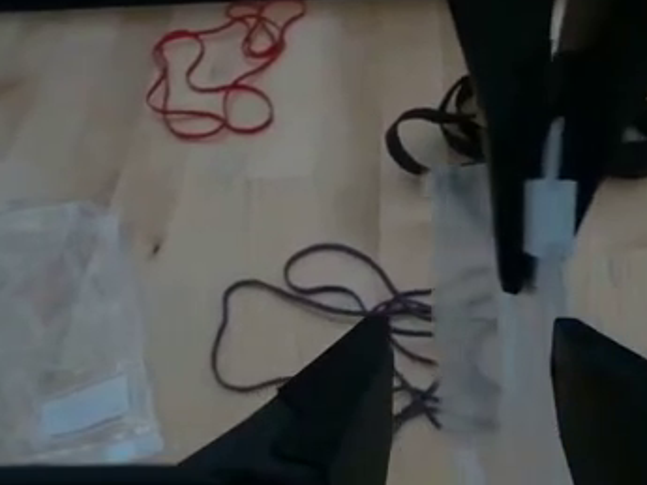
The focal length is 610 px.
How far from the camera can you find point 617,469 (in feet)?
0.229

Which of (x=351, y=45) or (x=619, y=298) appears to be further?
(x=351, y=45)

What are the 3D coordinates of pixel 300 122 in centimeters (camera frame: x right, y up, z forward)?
(-1.4, 8.3, 42.4)

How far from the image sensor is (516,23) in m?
0.103

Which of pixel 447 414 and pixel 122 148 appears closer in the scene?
pixel 447 414

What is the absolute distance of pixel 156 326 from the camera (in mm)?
350

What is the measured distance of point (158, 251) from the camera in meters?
0.379

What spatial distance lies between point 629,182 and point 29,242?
37.2cm

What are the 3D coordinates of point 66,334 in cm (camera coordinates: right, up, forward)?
(-14.0, -5.1, 35.6)

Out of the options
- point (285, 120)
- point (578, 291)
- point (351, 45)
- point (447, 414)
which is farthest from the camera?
point (351, 45)

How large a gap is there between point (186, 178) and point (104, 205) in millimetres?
53

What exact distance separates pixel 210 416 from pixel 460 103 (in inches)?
9.75

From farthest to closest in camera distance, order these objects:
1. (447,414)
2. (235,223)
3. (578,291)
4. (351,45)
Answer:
(351,45), (235,223), (578,291), (447,414)

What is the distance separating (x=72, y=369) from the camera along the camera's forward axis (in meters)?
0.342

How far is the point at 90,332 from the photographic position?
35.4cm

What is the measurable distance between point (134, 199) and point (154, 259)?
5.2cm

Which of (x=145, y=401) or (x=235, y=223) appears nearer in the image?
(x=145, y=401)

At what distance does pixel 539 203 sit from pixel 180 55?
42.1 cm

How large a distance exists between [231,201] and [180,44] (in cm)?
16.8

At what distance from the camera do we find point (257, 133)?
42.3 cm

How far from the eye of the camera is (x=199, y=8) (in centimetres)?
51.0

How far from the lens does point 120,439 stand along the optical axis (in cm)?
31.7

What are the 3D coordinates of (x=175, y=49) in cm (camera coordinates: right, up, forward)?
(-11.2, 14.9, 48.5)
